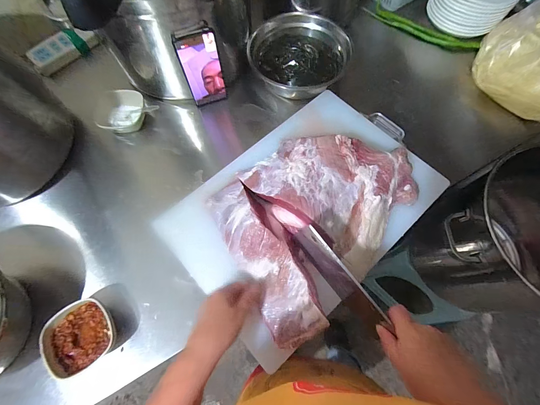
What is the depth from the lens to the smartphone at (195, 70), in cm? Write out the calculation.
Edge pixels: (191, 29), (209, 103)
Physical span parallel to the image plane ~ 15.5 cm
Span in the image = sqrt((209 - 191)**2 + (103 - 29)**2) = 76 px
Focal length ~ 260 px
Depth = focal length * physical span / span in the image = 260 * 15.5 / 76 = 53.0 cm
